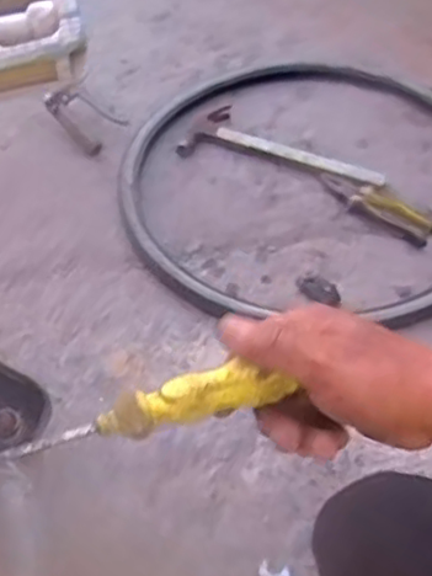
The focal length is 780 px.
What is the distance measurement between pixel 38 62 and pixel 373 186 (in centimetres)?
90.7

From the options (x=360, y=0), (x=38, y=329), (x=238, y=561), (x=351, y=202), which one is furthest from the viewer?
(x=360, y=0)

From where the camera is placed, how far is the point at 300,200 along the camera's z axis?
4.030 feet

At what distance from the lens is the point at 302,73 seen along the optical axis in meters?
1.384

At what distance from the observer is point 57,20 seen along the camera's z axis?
37.5 centimetres

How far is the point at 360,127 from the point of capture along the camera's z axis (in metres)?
1.332

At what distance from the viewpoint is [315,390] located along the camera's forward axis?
41.0 centimetres

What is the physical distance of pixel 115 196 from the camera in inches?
48.82

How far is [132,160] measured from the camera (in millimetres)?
1217

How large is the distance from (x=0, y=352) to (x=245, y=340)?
2.293ft

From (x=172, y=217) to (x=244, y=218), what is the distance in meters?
0.112

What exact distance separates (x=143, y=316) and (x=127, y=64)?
623 millimetres

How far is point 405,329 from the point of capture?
1.079 meters

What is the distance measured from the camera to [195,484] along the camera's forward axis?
2.903 ft

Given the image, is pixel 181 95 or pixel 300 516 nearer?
pixel 300 516

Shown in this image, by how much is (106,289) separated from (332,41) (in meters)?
0.705

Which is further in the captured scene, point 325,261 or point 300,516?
point 325,261

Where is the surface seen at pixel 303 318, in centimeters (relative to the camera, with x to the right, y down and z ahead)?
(4.7, 1.7, 42.5)

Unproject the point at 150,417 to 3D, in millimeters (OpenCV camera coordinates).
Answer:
(-36, 71, 421)

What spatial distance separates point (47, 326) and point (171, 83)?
1.750ft

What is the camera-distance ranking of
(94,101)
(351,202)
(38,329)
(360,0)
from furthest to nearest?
(360,0) → (94,101) → (351,202) → (38,329)

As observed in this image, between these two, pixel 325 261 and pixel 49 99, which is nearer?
pixel 325 261

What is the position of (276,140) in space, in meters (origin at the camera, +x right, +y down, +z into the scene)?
(0.098, -0.240, 1.291)
